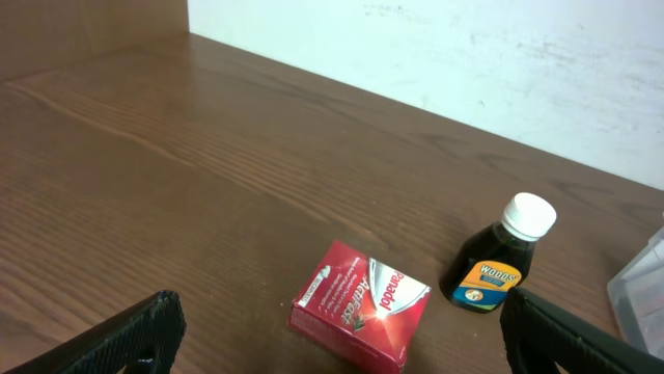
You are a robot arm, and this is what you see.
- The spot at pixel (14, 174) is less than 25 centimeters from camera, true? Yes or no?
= no
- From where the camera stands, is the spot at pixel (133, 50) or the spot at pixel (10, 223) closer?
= spot at pixel (10, 223)
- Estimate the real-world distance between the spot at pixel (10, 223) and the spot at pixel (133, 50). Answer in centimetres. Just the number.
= 40.9
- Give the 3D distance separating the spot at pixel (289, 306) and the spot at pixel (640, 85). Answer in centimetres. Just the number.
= 56.7
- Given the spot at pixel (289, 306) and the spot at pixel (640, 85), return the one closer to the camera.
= spot at pixel (289, 306)
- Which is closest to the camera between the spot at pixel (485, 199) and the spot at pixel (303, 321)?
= spot at pixel (303, 321)
